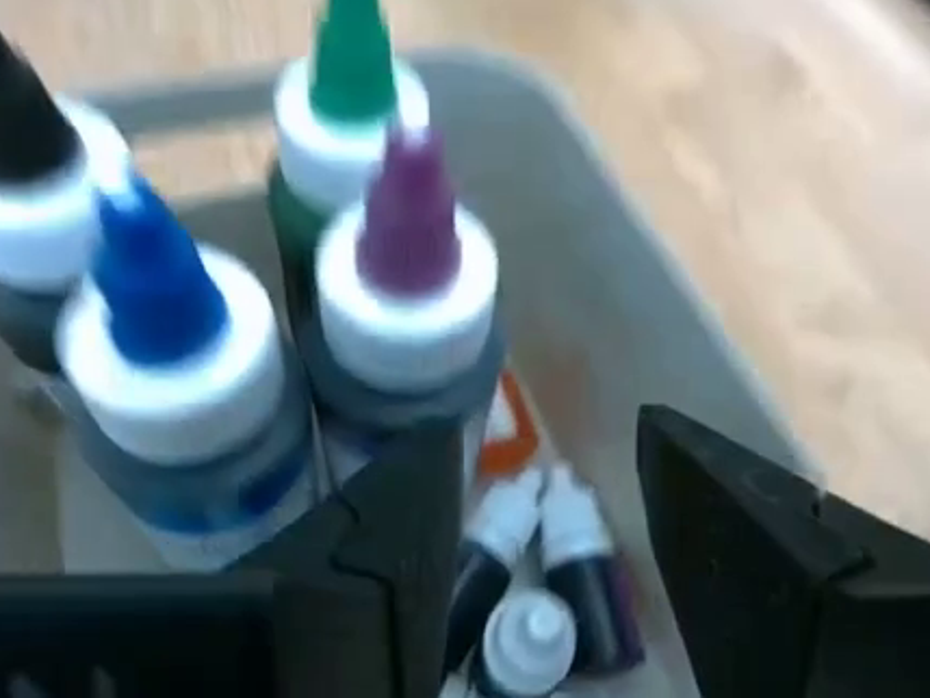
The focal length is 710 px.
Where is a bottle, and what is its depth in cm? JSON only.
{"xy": [16, 163], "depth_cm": 9.9}
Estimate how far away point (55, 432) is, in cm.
18.1
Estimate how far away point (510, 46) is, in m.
0.310
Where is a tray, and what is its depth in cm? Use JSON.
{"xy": [618, 341], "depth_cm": 15.8}
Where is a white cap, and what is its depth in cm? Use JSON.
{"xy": [532, 629], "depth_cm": 15.1}
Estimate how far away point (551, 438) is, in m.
0.195
